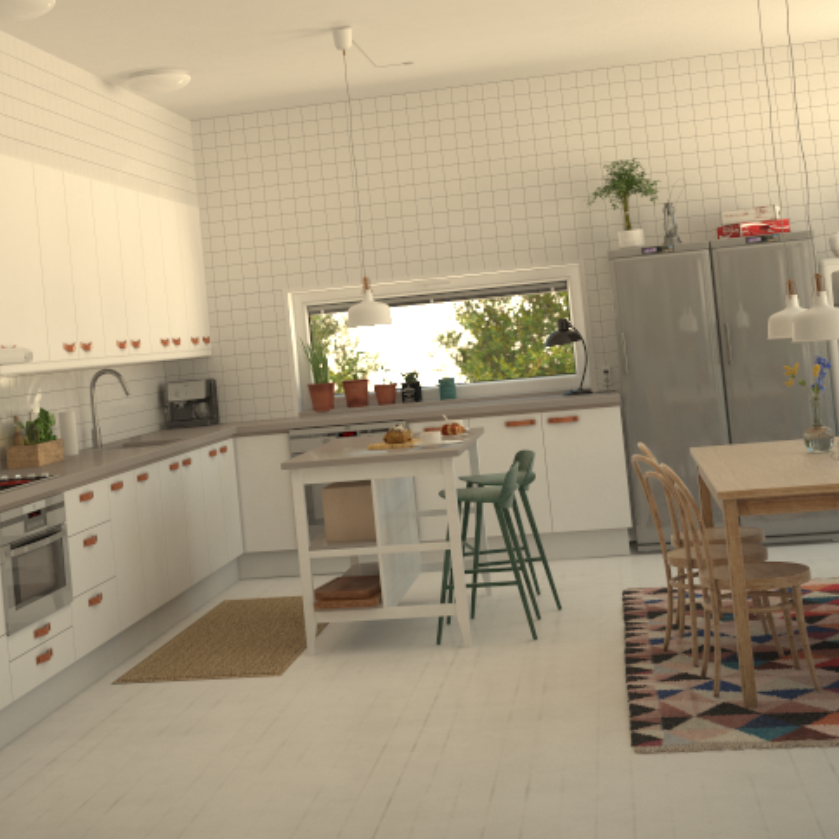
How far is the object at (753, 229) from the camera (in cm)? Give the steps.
Edge pixels: (716, 232), (790, 226)
True span ≈ 43.2 cm
Span in pixels = sqrt((790 - 716)^2 + (232 - 226)^2) = 74 px
Focal length ≈ 1540 px
Distance from the camera = focal length * true span / span in pixels = 1540 * 43.2 / 74 = 899.0 cm
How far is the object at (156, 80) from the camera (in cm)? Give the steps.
Edge pixels: (121, 82), (191, 79)
True span ≈ 37.3 cm
Span in pixels = sqrt((191 - 121)^2 + (82 - 79)^2) = 70 px
Distance from the camera = focal length * true span / span in pixels = 1540 * 37.3 / 70 = 820.6 cm
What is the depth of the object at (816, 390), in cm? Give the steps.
Edge pixels: (814, 357), (817, 452)
True span ≈ 38.3 cm
Span in pixels = sqrt((817 - 814)^2 + (452 - 357)^2) = 95 px
Distance from the camera = focal length * true span / span in pixels = 1540 * 38.3 / 95 = 620.9 cm
